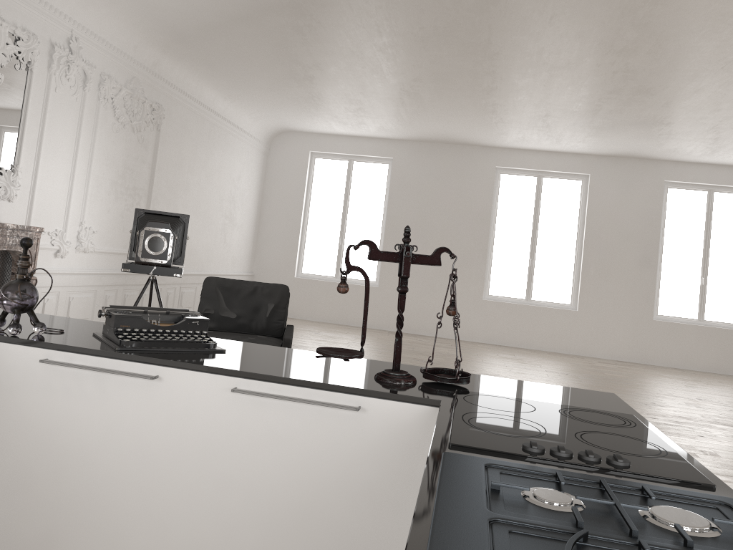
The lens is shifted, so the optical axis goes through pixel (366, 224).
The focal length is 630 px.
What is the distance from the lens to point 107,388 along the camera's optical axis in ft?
6.23

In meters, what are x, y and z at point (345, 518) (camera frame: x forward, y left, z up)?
(1.75, 0.06, -0.81)

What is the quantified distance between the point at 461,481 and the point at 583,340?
1168 cm

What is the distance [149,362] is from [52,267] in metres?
5.64

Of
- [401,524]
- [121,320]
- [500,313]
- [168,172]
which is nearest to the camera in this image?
[401,524]

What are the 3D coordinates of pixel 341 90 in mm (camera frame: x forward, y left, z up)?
(9601, 375, 2029)

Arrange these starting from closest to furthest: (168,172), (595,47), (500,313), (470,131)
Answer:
(595,47) → (168,172) → (470,131) → (500,313)

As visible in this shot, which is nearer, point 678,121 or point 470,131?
point 678,121

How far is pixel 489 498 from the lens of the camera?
3.27 feet

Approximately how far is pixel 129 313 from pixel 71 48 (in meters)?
5.57

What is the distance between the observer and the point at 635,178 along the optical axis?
1200 cm

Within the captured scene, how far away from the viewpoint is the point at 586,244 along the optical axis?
12.0 m

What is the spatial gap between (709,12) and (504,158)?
6.81 meters

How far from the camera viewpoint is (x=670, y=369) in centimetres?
1131

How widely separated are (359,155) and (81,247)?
22.2 ft

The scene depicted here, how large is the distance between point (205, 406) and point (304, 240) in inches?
444

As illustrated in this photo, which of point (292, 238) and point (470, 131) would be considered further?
point (292, 238)

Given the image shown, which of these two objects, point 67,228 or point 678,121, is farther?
point 678,121

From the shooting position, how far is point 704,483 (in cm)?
120

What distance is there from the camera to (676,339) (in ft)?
38.2

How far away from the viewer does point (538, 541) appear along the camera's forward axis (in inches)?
33.7

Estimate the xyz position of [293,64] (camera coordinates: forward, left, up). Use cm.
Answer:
(858, 99, 216)

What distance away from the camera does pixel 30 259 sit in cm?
578
